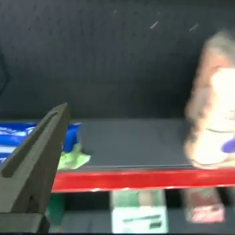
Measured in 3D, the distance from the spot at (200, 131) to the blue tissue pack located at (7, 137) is 310 millimeters.
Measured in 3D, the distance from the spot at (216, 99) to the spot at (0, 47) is 521 millimeters.
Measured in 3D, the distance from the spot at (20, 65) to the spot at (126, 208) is 515 millimeters.
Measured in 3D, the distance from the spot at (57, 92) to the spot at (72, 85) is 45 millimeters.
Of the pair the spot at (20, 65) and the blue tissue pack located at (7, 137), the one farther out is the spot at (20, 65).
